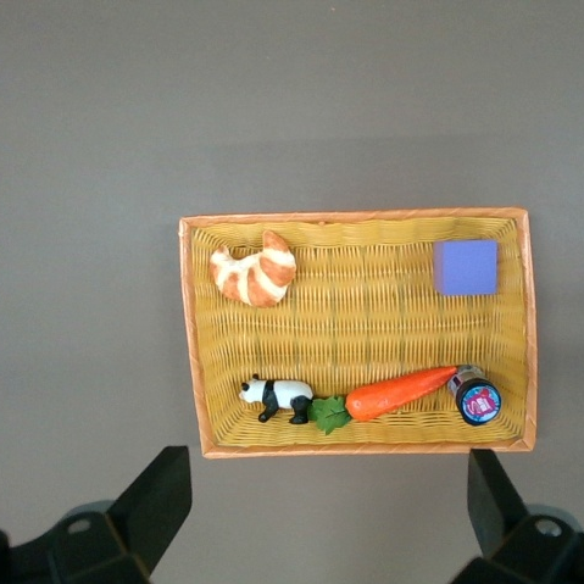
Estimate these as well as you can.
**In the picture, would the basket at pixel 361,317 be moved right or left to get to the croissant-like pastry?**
left

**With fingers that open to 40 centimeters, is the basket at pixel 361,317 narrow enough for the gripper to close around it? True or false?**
true

